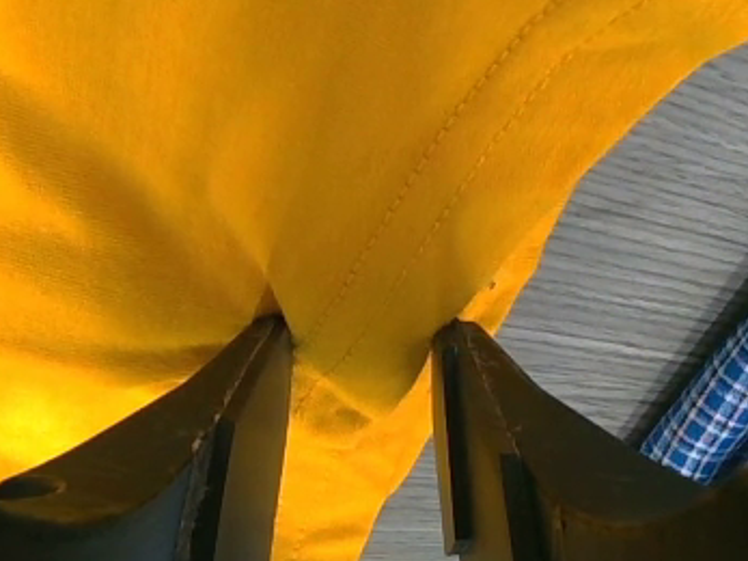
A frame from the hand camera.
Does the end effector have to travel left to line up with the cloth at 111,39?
yes
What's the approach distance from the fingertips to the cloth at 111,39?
0.3 inches
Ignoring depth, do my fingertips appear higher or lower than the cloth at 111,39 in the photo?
lower
